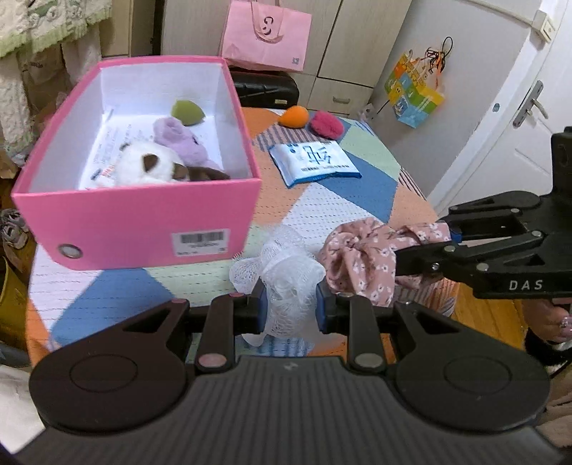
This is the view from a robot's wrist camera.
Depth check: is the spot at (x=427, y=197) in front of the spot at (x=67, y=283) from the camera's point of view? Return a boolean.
false
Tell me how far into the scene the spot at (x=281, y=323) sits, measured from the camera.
The depth of the spot at (x=281, y=323) is 0.142 m.
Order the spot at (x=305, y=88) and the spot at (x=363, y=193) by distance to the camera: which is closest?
Weighing the spot at (x=305, y=88) against the spot at (x=363, y=193) for camera distance, the nearer is the spot at (x=363, y=193).
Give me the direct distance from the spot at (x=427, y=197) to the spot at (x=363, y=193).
The spot at (x=363, y=193) lies at a distance from the spot at (x=427, y=197) of about 0.731 m.
